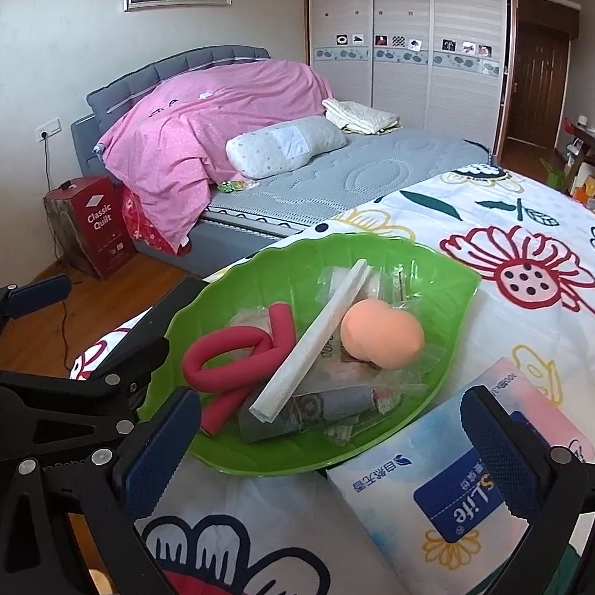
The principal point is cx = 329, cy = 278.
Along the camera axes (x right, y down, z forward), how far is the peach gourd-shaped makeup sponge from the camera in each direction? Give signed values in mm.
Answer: (24, 20, 169)
